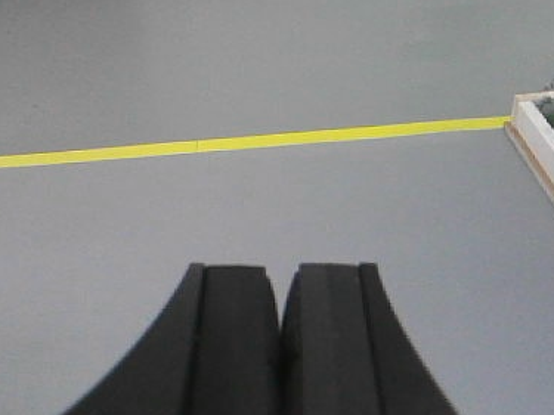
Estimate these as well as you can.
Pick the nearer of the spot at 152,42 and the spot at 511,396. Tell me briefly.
The spot at 511,396 is closer.
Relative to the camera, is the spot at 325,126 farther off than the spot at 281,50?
No
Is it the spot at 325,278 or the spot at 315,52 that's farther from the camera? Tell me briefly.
The spot at 315,52 is more distant.
